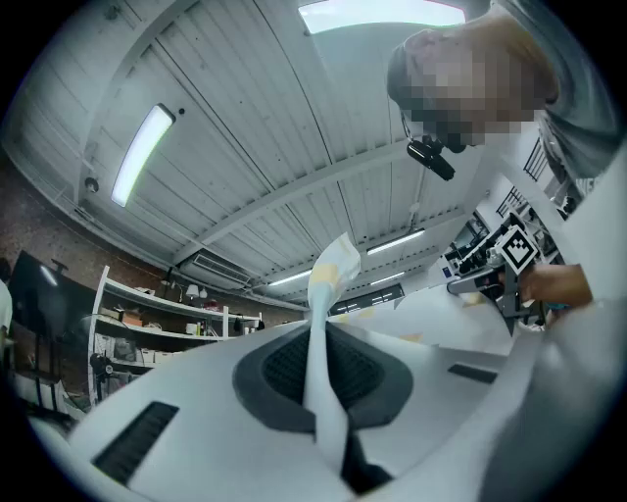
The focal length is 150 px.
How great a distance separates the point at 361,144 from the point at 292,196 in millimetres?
984

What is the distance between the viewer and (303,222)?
7.628ft

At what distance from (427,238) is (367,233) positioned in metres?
2.293

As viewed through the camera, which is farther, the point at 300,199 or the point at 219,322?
the point at 219,322

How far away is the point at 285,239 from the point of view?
261.0 cm

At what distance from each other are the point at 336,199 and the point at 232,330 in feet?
11.194

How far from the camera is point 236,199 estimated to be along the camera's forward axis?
5.554 ft

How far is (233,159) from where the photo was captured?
127.1cm

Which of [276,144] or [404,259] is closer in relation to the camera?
[276,144]

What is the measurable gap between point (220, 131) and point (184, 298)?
8.815 ft

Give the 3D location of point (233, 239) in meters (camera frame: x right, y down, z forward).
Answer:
(-1.454, -0.203, 2.314)

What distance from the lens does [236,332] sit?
285.6 centimetres

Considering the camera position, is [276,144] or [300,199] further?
[300,199]

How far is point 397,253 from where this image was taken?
13.710 ft

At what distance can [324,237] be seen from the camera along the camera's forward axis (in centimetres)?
278.8

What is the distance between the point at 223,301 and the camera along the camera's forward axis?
308.8 cm

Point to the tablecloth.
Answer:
(329, 278)

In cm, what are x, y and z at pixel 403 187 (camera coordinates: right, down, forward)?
(131.1, -100.1, 204.1)
